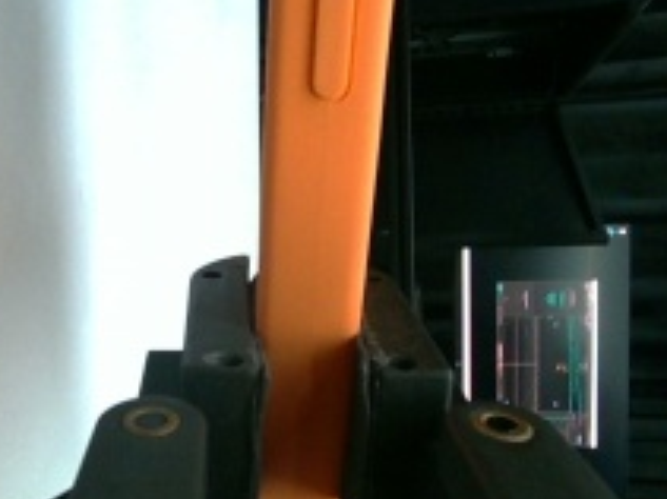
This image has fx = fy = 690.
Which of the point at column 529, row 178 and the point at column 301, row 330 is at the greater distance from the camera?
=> The point at column 529, row 178 lies farther out.
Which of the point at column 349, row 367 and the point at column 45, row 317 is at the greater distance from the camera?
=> The point at column 45, row 317 lies farther out.
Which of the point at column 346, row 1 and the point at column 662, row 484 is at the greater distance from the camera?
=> The point at column 662, row 484 lies farther out.
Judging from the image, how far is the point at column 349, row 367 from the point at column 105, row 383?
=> approx 16.7 centimeters
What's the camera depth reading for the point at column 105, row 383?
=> It's 22.7 centimeters away.
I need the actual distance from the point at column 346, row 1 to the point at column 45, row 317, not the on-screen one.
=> I'd say 14.9 centimeters.
